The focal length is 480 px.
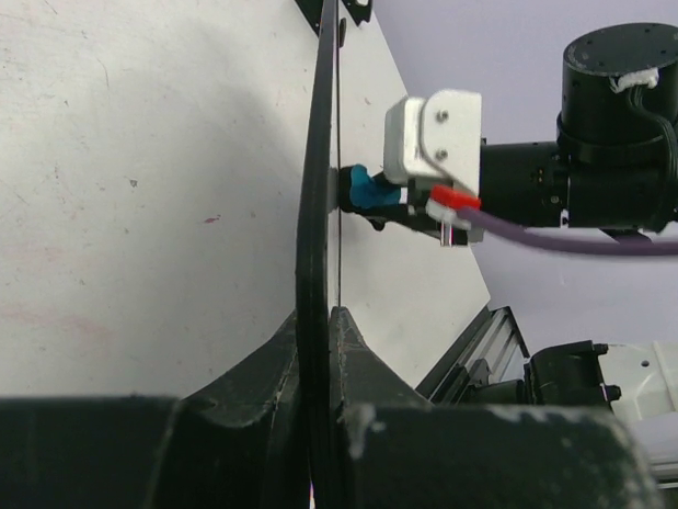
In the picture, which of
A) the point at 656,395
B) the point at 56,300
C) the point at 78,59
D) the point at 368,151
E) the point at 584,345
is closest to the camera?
the point at 56,300

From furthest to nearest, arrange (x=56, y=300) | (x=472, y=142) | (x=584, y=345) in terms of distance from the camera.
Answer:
(x=584, y=345), (x=472, y=142), (x=56, y=300)

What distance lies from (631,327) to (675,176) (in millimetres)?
542

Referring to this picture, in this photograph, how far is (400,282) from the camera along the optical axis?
0.504 meters

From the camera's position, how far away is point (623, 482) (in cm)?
3.1

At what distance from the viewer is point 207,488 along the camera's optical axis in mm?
46

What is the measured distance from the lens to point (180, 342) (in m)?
0.257

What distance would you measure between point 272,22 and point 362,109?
156 mm

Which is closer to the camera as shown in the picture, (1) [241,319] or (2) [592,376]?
(1) [241,319]

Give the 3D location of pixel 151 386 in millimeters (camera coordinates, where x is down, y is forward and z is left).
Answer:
(66, 235, 93)

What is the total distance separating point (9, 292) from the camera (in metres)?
0.197

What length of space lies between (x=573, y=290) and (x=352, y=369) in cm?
73.5

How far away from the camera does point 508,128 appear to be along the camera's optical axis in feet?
2.377

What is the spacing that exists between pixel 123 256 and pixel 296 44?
341mm

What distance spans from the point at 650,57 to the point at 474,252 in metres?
0.578

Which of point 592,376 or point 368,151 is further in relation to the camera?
point 368,151

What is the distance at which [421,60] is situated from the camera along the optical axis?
2.526 ft

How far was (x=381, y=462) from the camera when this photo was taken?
0.103ft

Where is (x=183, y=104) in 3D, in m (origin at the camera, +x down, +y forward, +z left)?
(-0.102, 0.325, 0.106)

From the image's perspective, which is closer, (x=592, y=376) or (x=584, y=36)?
(x=584, y=36)

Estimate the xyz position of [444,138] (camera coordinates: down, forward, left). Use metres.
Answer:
(-0.058, 0.237, -0.053)

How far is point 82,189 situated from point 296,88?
10.76 inches

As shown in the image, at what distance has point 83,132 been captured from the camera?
0.253 m
